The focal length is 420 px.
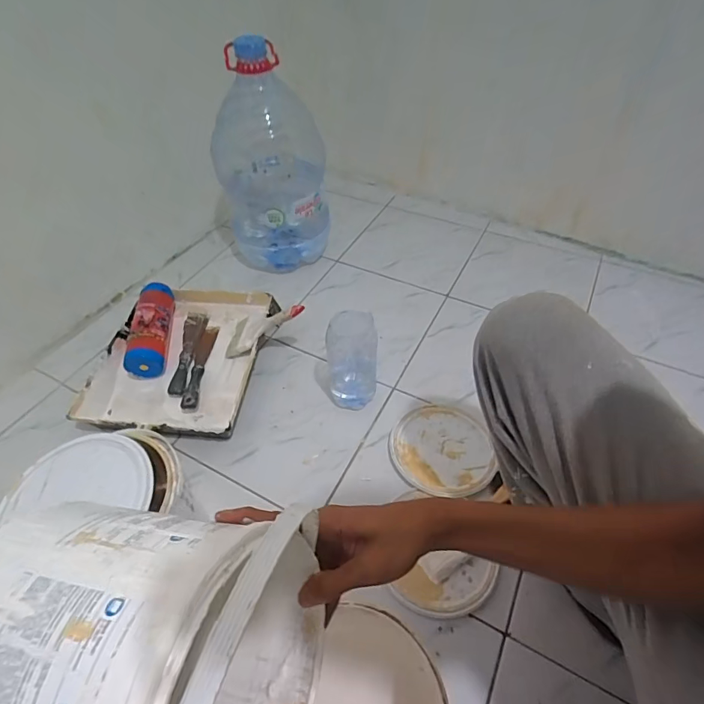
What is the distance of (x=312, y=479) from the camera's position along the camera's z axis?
70.2 cm

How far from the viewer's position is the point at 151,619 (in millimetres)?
209

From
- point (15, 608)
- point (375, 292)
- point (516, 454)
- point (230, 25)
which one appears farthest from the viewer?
point (375, 292)

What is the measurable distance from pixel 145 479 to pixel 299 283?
0.65 metres

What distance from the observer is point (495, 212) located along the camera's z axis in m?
1.11

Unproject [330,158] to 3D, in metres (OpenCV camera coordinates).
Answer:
(-0.055, -0.496, 1.091)

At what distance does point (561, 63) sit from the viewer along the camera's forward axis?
0.80m

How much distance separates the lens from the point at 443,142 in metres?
0.97

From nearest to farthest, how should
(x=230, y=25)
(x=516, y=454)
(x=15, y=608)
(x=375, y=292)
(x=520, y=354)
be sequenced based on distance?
(x=15, y=608) < (x=520, y=354) < (x=516, y=454) < (x=230, y=25) < (x=375, y=292)

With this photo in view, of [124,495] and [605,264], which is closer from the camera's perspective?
[124,495]

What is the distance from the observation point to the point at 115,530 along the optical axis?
27.7cm

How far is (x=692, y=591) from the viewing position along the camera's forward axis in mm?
299

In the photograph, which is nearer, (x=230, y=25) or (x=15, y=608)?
(x=15, y=608)

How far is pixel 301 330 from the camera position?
3.005ft

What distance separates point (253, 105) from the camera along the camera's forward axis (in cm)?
80.8

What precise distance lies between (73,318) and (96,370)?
210 millimetres

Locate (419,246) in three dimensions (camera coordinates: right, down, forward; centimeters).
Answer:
(17.5, -27.3, 109.8)

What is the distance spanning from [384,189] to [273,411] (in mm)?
770

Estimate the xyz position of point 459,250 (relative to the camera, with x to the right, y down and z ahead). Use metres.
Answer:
(0.271, -0.256, 1.072)

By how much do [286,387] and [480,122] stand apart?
696 millimetres

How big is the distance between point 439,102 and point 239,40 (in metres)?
0.38

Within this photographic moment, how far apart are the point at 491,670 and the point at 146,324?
2.499 feet
